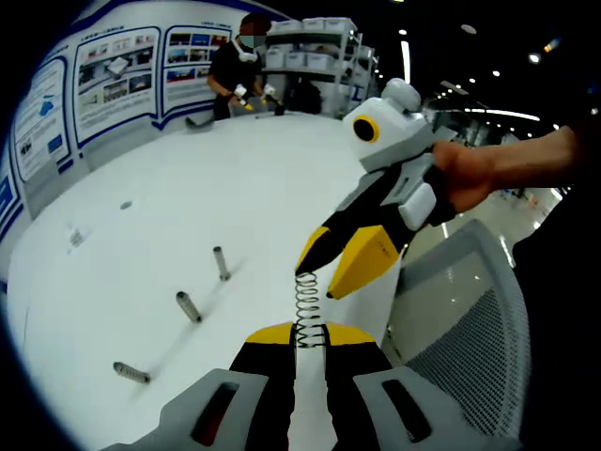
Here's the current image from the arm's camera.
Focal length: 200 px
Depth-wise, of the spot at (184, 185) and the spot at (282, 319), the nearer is the spot at (282, 319).
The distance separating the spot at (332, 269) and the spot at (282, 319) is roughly 11.4 cm.
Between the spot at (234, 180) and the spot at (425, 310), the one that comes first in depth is the spot at (425, 310).
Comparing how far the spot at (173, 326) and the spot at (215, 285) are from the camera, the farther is the spot at (215, 285).
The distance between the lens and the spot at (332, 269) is 30.2 cm.
